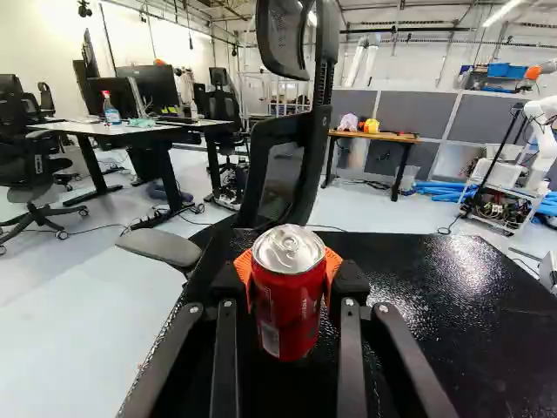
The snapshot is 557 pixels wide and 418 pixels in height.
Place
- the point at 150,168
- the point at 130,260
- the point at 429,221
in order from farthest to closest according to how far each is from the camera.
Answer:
the point at 150,168 → the point at 429,221 → the point at 130,260

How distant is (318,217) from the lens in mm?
2160

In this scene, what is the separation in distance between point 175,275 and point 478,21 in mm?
8783

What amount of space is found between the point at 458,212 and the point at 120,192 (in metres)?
3.917

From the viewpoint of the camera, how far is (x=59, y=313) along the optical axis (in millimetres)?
1052

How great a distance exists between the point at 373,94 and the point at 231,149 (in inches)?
72.95

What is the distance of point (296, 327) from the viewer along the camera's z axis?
162 mm

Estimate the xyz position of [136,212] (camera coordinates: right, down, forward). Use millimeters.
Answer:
(-1483, -73, 2031)

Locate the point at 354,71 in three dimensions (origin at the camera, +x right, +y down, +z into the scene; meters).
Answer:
(0.853, -1.889, 2.621)

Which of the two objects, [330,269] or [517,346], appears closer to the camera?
[330,269]

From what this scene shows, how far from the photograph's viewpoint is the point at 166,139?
58.15 inches

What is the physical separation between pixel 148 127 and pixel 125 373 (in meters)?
1.493

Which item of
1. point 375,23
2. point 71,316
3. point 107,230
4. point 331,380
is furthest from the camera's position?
point 375,23

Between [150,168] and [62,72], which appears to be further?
[62,72]

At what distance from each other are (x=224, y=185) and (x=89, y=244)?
1.212 m

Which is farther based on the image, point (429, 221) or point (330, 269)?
point (429, 221)

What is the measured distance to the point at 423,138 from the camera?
251.3 centimetres

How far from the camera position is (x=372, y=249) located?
13.20 inches

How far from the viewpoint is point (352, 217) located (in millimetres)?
2180

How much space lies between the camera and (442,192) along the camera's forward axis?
8.432ft

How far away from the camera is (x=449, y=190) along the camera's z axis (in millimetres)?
2563

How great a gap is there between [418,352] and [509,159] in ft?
9.236

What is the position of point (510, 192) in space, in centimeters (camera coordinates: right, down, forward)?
(196.7, -24.5, 179.2)
